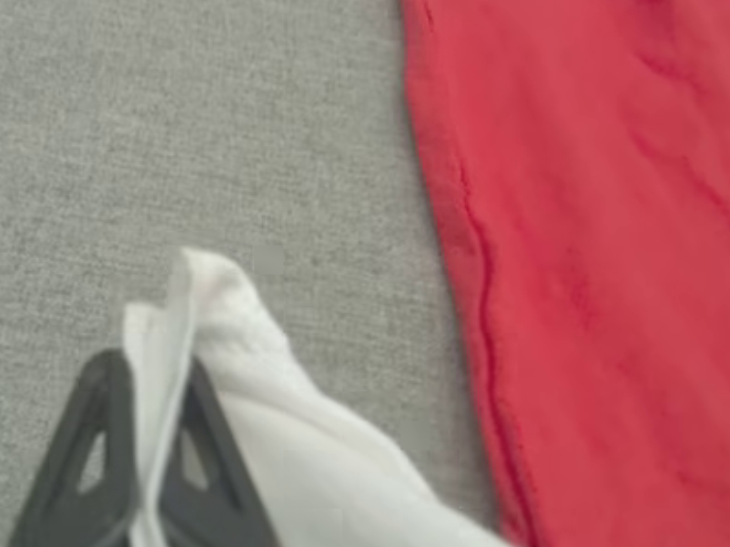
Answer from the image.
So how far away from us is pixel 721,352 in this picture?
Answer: 20.4 centimetres
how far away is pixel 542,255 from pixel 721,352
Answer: 3.9 centimetres
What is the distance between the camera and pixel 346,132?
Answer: 22.7 centimetres
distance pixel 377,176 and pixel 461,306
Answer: 4.3 centimetres
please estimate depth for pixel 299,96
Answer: 23.4 centimetres
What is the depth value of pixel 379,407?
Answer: 16.8 centimetres
